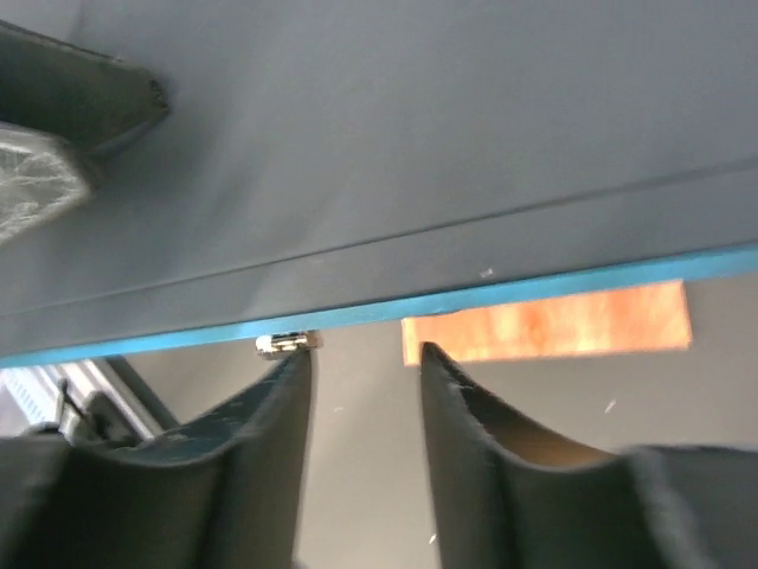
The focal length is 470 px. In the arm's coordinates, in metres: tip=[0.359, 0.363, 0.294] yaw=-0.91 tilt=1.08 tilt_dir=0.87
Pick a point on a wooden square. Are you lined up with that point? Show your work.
Wooden square: pixel (545, 326)
Spot straight below the gripper: (485, 361)
Gap right in the image ≈ 0.049 m
Gap up in the image ≈ 0.028 m
Image right, in the arm's axes = (cos(yaw), sin(yaw)) = (cos(-0.91), sin(-0.91)) = (0.614, -0.790)
Image up, in the arm's axes = (-sin(yaw), cos(yaw)) = (0.790, 0.614)
Move = gap right * image right + gap up * image up = 0.049 * (0.614, -0.790) + 0.028 * (0.790, 0.614) = (0.052, -0.022) m
New position = tip + move = (0.359, 0.363) + (0.052, -0.022) = (0.411, 0.341) m
Length of the move = sqrt(0.052^2 + (-0.022)^2) = 0.056 m
Lined up (within 0.02 m)? 0.056 >= 0.02, so no
